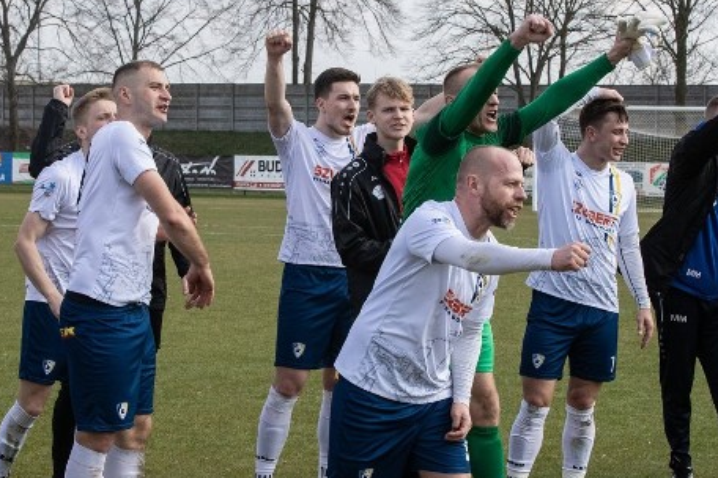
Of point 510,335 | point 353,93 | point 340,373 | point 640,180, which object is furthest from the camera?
point 640,180

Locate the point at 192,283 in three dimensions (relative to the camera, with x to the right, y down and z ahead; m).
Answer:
(-0.73, 0.20, 6.31)

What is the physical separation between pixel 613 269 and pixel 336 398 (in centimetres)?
274

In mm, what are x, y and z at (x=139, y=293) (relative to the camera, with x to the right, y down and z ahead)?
(-971, 240, 6350)

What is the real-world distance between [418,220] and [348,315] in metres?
2.52

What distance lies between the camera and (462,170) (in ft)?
18.3

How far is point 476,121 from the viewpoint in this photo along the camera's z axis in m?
6.86

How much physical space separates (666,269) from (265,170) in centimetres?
4700

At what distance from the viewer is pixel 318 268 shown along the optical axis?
7.94m

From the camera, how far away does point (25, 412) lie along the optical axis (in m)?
7.61

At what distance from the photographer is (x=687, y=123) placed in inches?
1729

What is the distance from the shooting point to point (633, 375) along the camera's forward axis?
496 inches

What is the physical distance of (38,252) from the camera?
24.8ft

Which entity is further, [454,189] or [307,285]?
[307,285]

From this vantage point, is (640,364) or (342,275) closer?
(342,275)

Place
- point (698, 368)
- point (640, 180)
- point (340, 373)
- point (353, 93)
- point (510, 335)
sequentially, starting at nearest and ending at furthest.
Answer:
1. point (340, 373)
2. point (353, 93)
3. point (698, 368)
4. point (510, 335)
5. point (640, 180)

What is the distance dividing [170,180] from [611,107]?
2.37 m

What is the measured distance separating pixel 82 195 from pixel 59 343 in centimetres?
145

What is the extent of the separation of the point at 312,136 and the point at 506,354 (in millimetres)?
6399

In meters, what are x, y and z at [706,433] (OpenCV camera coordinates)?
(2.41, 1.35, 10.15)

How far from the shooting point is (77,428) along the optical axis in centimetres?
646

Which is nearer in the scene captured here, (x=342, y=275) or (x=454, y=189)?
(x=454, y=189)

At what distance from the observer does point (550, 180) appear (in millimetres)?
7822
